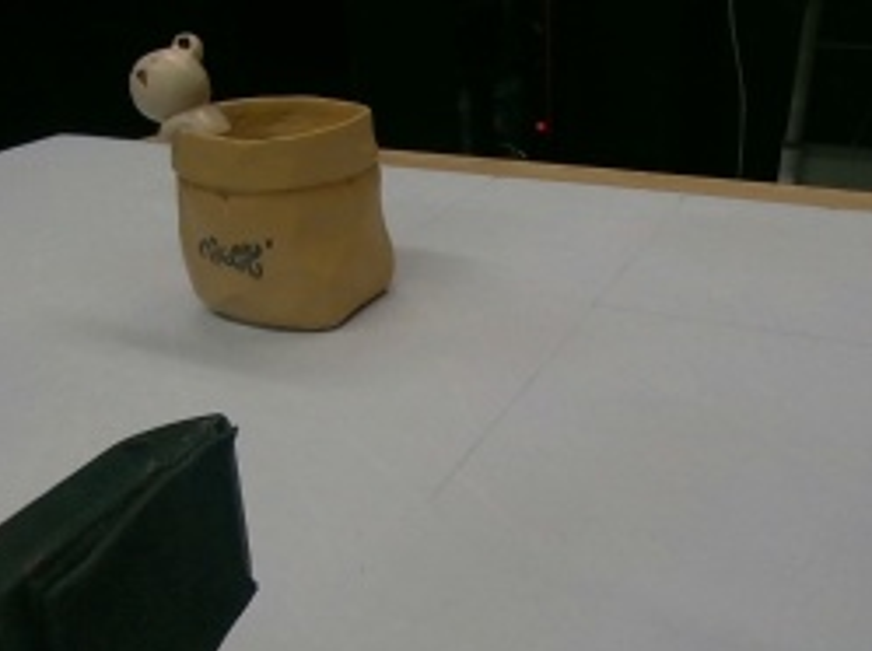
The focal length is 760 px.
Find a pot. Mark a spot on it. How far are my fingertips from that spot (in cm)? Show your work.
Where the fingertips would meet: at (611, 478), depth ≈ 11.2 cm
Pot: at (285, 211), depth ≈ 27.9 cm
Ahead = object depth − fingertip depth = 27.9 − 11.2 = 16.7 cm
Right of the fingertips ≈ -10.7 cm
Down from the fingertips ≈ -8.6 cm
Straight-line distance = √(ahead² + right² + down²) = √(16.7² + (-10.7)² + (-8.6)²) = 21.6 cm
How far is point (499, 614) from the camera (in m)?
0.18
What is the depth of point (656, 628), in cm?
17.8
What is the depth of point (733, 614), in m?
0.18
